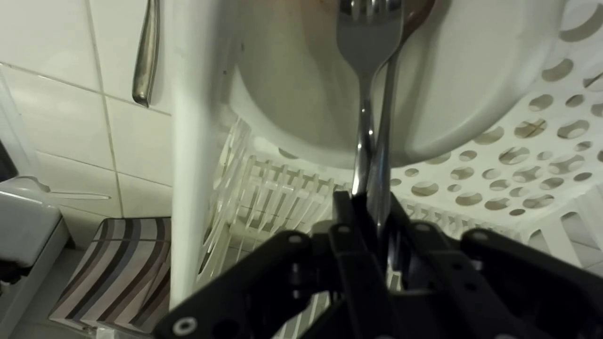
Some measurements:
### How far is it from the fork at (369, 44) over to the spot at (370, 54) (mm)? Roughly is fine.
4

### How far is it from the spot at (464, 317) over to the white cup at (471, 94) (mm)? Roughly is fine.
88

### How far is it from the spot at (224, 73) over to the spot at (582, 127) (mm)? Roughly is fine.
257

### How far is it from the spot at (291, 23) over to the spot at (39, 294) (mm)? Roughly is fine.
559

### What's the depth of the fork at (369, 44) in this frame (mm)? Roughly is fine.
146

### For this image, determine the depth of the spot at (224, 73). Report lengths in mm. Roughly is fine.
131

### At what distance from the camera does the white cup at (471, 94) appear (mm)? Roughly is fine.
132

